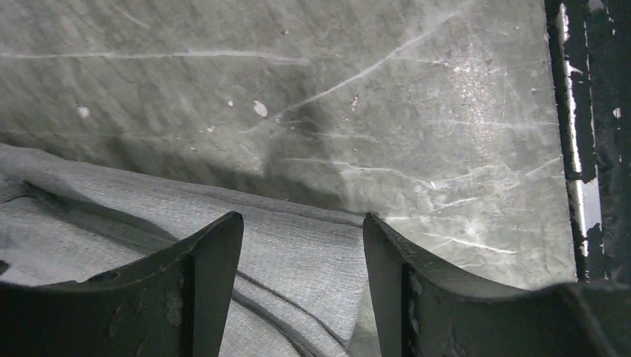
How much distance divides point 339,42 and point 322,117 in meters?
0.04

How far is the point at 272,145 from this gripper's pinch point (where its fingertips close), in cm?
4.3

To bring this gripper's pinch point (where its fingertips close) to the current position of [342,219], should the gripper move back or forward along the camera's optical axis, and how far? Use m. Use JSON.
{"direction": "forward", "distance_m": 0.028}

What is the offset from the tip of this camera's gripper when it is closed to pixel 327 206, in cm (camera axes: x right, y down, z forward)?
(1.3, -0.3, 2.9)

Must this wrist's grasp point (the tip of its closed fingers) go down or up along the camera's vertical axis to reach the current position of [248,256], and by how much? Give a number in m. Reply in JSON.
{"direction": "down", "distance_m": 0.026}

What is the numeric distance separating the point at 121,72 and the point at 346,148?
0.390 ft

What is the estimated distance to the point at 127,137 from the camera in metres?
0.17

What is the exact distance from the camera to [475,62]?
146 mm

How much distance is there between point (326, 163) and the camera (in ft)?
0.55

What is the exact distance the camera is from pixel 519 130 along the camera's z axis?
156 millimetres

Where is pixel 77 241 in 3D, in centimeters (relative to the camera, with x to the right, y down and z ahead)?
(-12.0, 3.1, 16.1)

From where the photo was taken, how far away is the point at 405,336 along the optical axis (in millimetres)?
80

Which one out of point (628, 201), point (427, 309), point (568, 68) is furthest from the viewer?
point (628, 201)

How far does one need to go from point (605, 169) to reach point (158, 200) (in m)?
0.23

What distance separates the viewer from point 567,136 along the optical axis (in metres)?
0.15

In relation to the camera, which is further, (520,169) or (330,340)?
(330,340)

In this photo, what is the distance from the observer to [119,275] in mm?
75

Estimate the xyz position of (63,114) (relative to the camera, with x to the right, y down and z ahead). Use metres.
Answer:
(-0.134, -0.035, 0.169)

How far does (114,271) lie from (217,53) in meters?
0.11

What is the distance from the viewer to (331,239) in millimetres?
175

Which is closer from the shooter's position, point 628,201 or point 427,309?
point 427,309

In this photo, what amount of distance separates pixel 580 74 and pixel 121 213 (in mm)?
236

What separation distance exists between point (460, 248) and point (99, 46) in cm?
21.7

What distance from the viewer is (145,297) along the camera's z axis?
64 millimetres

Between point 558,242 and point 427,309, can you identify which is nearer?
point 427,309

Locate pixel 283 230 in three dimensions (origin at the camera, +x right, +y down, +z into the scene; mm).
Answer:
(-17, 27, 175)

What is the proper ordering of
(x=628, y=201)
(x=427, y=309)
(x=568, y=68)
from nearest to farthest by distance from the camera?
(x=427, y=309)
(x=568, y=68)
(x=628, y=201)
